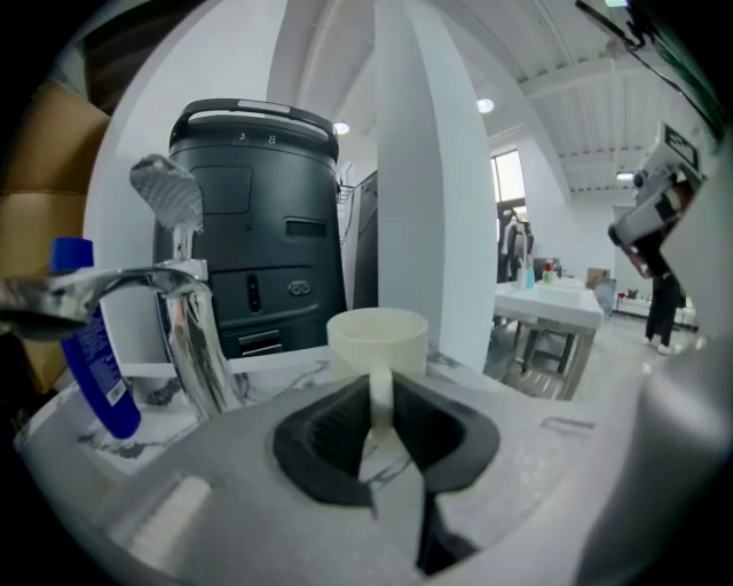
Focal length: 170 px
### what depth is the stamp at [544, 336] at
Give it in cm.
I don't see any stamp in this image.

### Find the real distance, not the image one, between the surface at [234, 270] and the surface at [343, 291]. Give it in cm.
30.7cm

